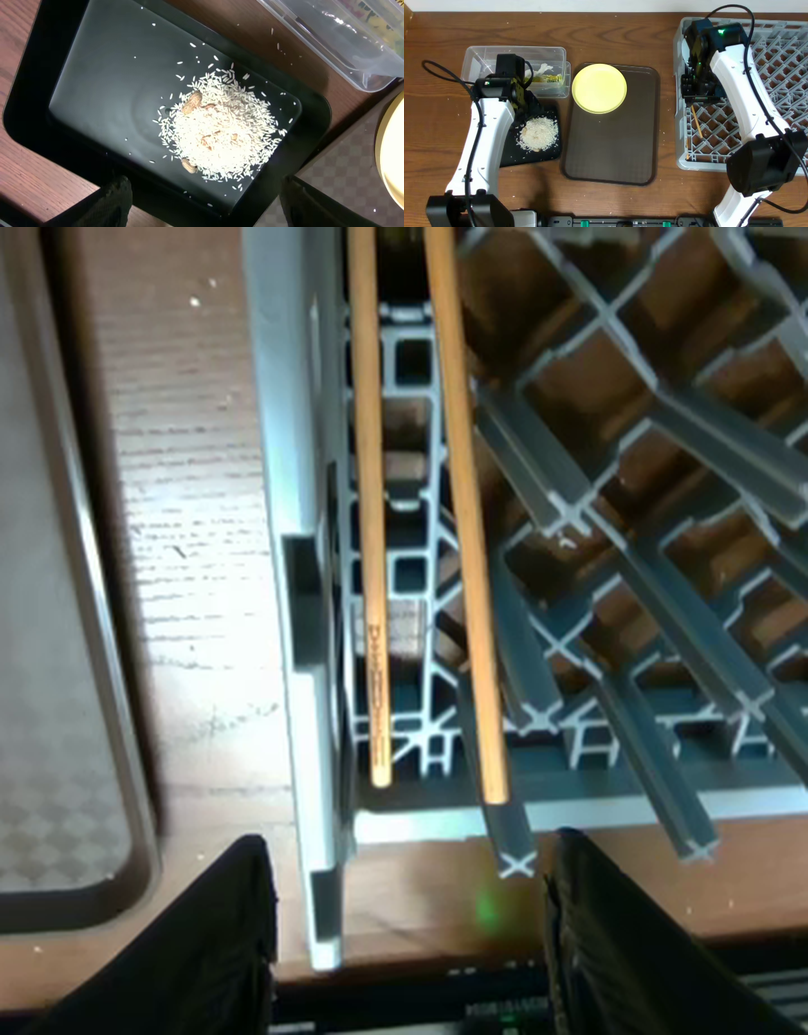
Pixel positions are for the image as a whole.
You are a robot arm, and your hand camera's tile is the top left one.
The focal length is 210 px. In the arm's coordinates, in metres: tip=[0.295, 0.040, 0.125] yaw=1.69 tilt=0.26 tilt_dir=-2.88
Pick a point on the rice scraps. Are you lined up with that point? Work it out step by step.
Rice scraps: at (217, 136)
Where the gripper would land: (207, 123)
Gap right in the picture ≈ 0.010 m
Gap up in the picture ≈ -0.014 m
Picture right, in the arm's axes = (cos(yaw), sin(yaw)) = (cos(1.69), sin(1.69)) = (-0.119, 0.993)
Picture up, in the arm's axes = (-sin(yaw), cos(yaw)) = (-0.993, -0.119)
Move = gap right * picture right + gap up * picture up = 0.010 * (-0.119, 0.993) + (-0.014) * (-0.993, -0.119) = (0.013, 0.012) m
Target = tip + move = (0.295, 0.040) + (0.013, 0.012) = (0.308, 0.052) m
Length of the move = sqrt(0.013^2 + 0.012^2) = 0.018 m
Lined up (within 0.02 m)? 0.018 < 0.02, so yes
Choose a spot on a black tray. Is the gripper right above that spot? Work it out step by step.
Black tray: at (82, 75)
Where the gripper would land: (207, 123)
Gap right in the picture ≈ -0.138 m
Gap up in the picture ≈ 0.048 m
Picture right, in the arm's axes = (cos(yaw), sin(yaw)) = (cos(1.69), sin(1.69)) = (-0.119, 0.993)
Picture up, in the arm's axes = (-sin(yaw), cos(yaw)) = (-0.993, -0.119)
Move = gap right * picture right + gap up * picture up = -0.138 * (-0.119, 0.993) + 0.048 * (-0.993, -0.119) = (-0.031, -0.143) m
Target = tip + move = (0.295, 0.040) + (-0.031, -0.143) = (0.264, -0.103) m
Length of the move = sqrt((-0.031)^2 + (-0.143)^2) = 0.146 m
Lined up (within 0.02 m)? 0.146 >= 0.02, so no
